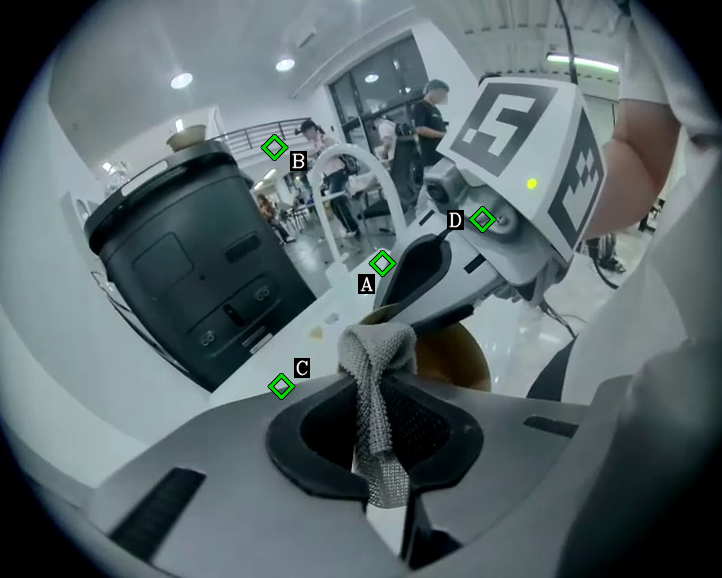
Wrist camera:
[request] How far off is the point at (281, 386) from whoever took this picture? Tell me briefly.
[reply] It's roughly 319 mm from the lens.
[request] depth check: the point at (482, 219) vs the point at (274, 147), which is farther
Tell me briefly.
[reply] It would be the point at (274, 147).
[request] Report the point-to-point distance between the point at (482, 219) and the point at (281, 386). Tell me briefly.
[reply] It comes to 428 mm.
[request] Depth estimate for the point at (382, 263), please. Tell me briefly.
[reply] Estimated at 588 mm.
